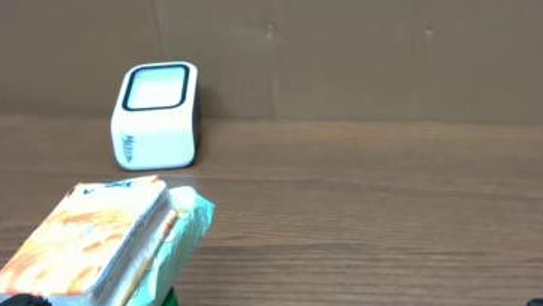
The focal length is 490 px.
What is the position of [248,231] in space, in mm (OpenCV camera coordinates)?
(-20, 69, 432)

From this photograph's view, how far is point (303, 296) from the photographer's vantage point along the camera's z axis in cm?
35.5

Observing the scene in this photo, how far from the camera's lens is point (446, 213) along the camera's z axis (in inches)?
16.90

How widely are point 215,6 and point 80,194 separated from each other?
0.42 metres

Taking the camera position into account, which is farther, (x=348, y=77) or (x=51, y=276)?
(x=348, y=77)

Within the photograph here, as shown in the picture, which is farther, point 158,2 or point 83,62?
point 83,62

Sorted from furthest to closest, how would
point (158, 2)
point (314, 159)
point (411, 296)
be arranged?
1. point (158, 2)
2. point (314, 159)
3. point (411, 296)

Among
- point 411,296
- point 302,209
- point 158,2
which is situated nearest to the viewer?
point 411,296

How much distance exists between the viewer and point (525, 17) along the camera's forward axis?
524mm

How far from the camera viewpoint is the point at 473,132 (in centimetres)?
56.9

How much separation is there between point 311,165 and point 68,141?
0.33 m

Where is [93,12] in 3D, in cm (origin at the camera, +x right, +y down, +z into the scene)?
(-23.8, -18.9, 65.6)

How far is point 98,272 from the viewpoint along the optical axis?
0.20 m

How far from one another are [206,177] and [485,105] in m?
0.34

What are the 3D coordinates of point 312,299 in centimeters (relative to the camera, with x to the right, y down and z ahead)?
(3.0, 10.5, 35.1)

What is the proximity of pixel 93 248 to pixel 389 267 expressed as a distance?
23.8 centimetres

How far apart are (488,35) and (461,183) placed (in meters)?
0.19

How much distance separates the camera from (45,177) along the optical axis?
1.827 feet

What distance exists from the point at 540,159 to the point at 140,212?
437 mm

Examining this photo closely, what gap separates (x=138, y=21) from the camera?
0.64 metres

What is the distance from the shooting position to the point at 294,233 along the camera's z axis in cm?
42.3

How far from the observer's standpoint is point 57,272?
0.658 feet

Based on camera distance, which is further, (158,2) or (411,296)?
(158,2)
